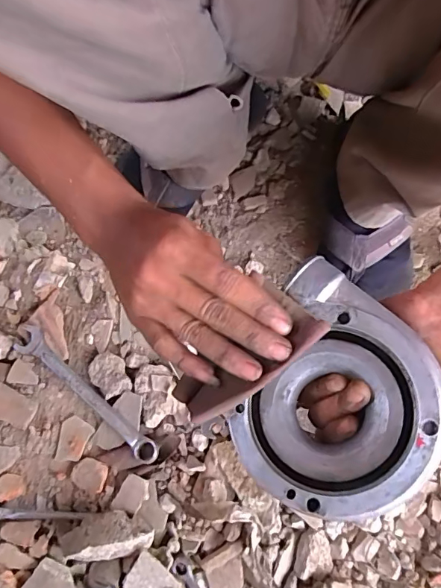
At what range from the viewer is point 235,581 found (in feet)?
1.434

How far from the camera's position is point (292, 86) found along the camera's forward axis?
601mm

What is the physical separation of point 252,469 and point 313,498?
38 millimetres

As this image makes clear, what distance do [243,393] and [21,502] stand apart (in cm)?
35.0

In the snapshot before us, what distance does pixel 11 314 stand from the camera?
1.744 ft

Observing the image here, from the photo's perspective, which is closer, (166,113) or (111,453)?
(166,113)

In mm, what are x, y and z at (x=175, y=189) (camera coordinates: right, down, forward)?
(-49, -113, 506)

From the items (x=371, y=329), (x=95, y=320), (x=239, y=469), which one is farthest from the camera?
(x=95, y=320)

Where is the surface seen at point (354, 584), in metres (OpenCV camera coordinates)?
(0.136, 0.294, 0.442)

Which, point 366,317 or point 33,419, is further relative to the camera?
point 33,419

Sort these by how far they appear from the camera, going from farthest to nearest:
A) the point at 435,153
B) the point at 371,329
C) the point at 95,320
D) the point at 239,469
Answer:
the point at 95,320
the point at 239,469
the point at 435,153
the point at 371,329

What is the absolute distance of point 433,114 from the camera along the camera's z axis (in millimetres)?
315

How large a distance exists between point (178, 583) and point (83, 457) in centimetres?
16.3

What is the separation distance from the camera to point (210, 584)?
0.435 metres

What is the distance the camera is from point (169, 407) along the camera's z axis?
48.6 cm

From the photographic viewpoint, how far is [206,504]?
1.470ft

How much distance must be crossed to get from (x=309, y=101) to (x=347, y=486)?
0.497 m

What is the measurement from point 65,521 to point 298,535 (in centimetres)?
24.7

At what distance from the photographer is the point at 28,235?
555mm

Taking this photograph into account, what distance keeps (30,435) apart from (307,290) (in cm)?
37.2

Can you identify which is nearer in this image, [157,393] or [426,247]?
[157,393]

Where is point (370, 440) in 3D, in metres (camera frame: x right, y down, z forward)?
(0.089, 0.087, 0.264)

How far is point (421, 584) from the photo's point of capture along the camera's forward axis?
43.9 cm
